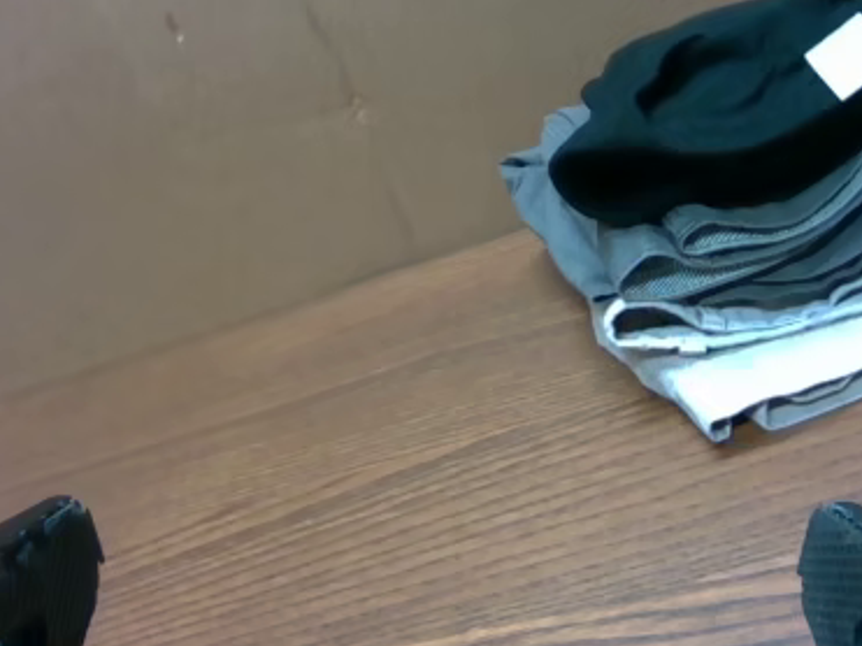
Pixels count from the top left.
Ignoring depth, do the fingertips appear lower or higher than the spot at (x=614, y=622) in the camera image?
In the camera image, the fingertips appear higher than the spot at (x=614, y=622).

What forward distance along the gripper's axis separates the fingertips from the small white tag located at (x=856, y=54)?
24.3 cm.

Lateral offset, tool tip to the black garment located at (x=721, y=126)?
It's 11.6 cm right.

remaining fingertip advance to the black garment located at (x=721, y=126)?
Roughly 24.8 cm.

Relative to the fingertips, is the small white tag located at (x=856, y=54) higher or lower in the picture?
The small white tag located at (x=856, y=54) is higher in the picture.

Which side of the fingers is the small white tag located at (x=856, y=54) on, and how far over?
My estimate is 16.4 cm right.

